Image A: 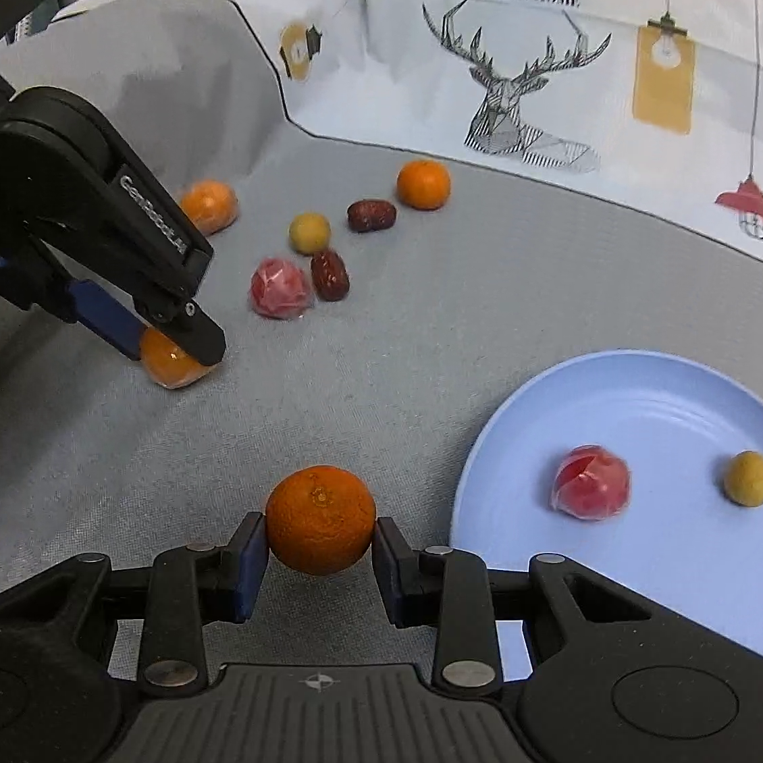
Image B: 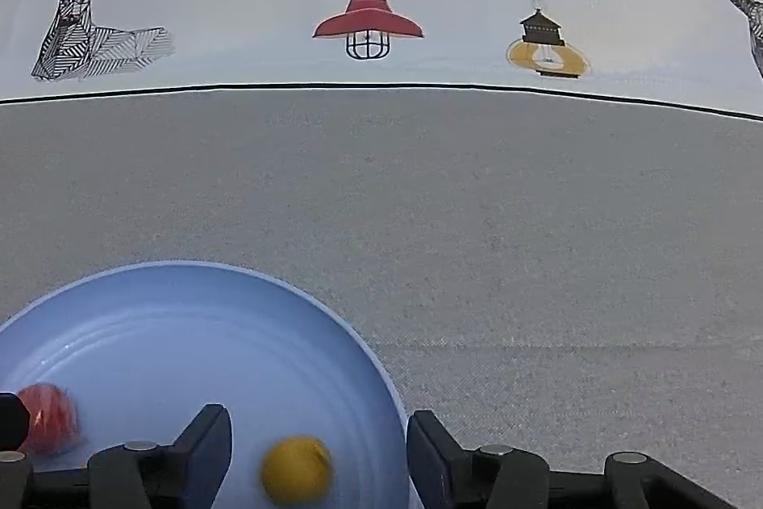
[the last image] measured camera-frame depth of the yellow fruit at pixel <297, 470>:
20.1cm.
